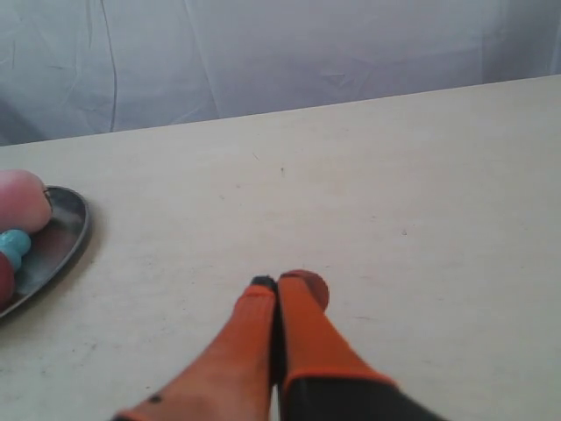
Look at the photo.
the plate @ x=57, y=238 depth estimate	50.4cm
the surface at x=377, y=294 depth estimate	35.6cm
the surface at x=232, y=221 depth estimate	47.5cm
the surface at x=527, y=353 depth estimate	29.2cm
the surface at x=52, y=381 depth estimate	34.2cm
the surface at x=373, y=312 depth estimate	34.1cm
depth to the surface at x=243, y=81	80.1cm
